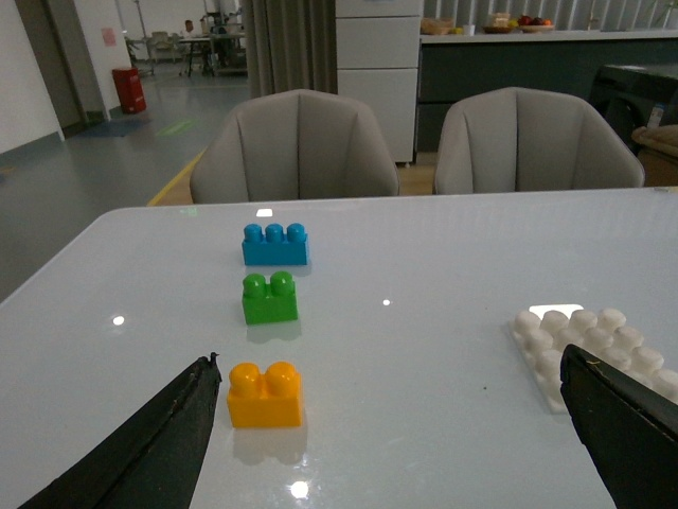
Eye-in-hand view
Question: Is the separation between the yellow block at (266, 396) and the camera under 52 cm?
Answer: Yes

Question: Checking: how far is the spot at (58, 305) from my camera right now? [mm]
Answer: Approx. 575 mm

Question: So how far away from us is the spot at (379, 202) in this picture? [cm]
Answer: Approx. 87.4 cm

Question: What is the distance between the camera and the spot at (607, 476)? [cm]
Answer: Approx. 8.5 cm

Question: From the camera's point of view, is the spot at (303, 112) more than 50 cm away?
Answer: Yes

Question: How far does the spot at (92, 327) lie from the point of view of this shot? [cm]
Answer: Approx. 53.1 cm

